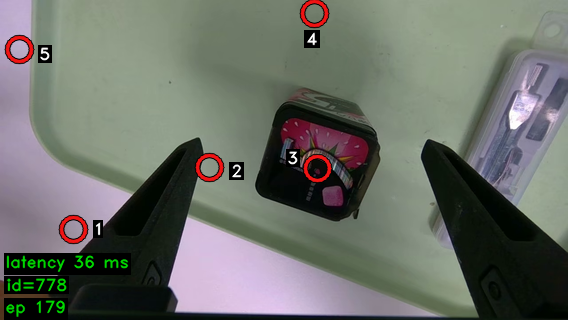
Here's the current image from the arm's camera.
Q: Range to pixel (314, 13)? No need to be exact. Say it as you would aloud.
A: one hundred sixty-eight millimetres
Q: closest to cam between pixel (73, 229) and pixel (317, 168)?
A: pixel (317, 168)
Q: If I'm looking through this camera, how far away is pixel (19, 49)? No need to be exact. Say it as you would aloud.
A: two hundred one millimetres
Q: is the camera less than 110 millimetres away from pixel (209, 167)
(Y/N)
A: N
